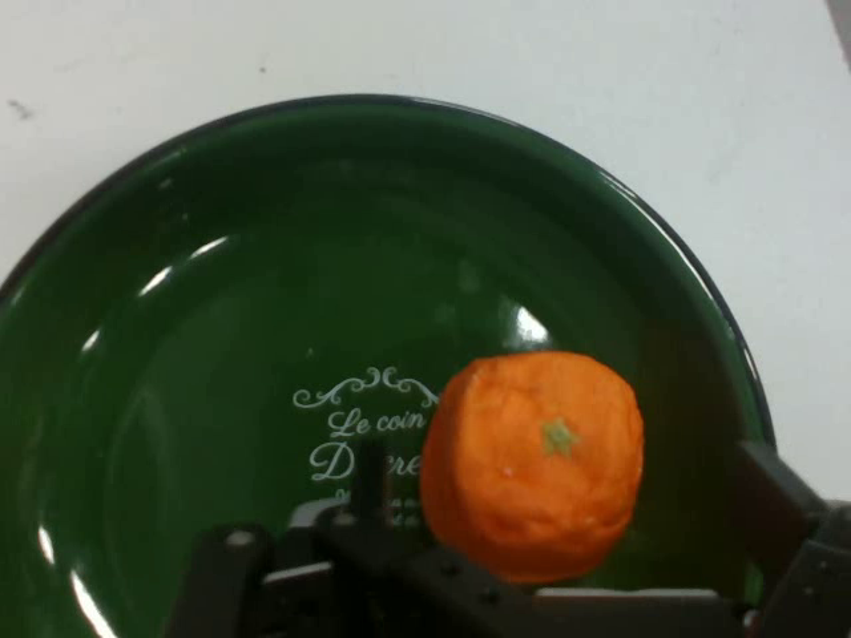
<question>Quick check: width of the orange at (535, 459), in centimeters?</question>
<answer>roughly 6.0 centimeters</answer>
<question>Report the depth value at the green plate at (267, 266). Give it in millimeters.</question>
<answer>About 261 millimeters.</answer>
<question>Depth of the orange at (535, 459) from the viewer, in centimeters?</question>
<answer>Estimated at 19.4 centimeters.</answer>
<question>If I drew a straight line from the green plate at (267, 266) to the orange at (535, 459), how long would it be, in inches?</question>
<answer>My estimate is 4.5 inches.</answer>
